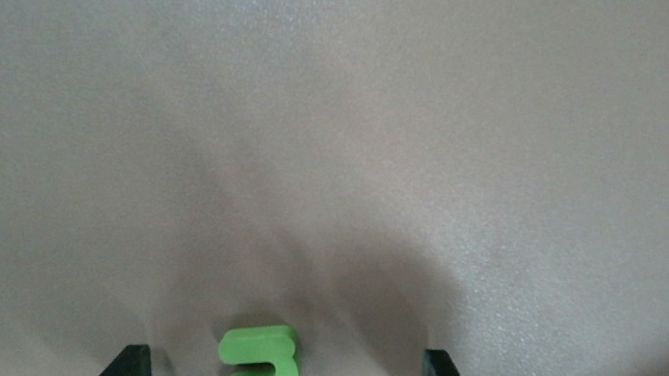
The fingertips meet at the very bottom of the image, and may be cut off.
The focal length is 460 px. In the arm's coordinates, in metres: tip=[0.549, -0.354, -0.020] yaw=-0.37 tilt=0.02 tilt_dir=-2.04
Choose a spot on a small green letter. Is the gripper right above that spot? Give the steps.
Small green letter: pixel (263, 349)
Going straight down, the gripper lands at: (287, 371)
Gap right in the image: about -0.006 m
Gap up in the image: about 0.018 m
Image right, in the arm's axes = (cos(yaw), sin(yaw)) = (cos(-0.37), sin(-0.37)) = (0.932, -0.362)
Image up, in the arm's axes = (-sin(yaw), cos(yaw)) = (0.362, 0.932)
Move = gap right * image right + gap up * image up = -0.006 * (0.932, -0.362) + 0.018 * (0.362, 0.932) = (0.001, 0.019) m
Goal = tip + move = (0.549, -0.354) + (0.001, 0.019) = (0.550, -0.335) m
Length of the move = sqrt(0.001^2 + 0.019^2) = 0.019 m
Lined up (within 0.02 m)? 0.019 < 0.02, so yes
